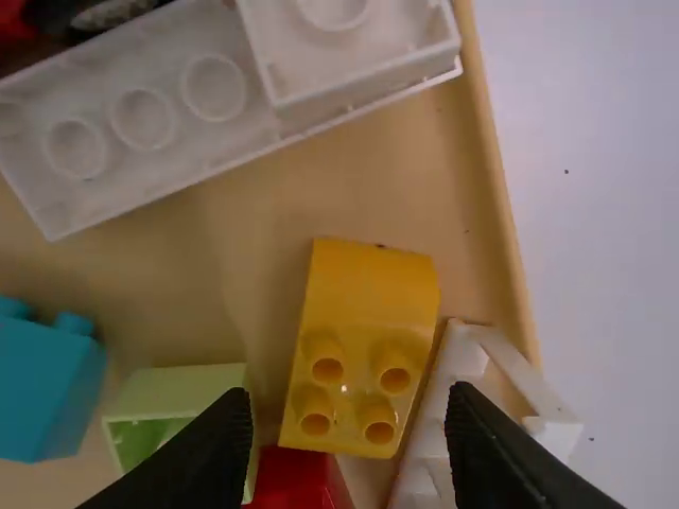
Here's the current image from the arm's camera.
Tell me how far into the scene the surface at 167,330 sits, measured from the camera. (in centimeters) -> around 11.9 cm
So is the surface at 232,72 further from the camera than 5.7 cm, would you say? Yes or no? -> yes
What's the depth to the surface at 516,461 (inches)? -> around 2.4 in
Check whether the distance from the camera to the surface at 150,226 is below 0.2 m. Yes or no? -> yes
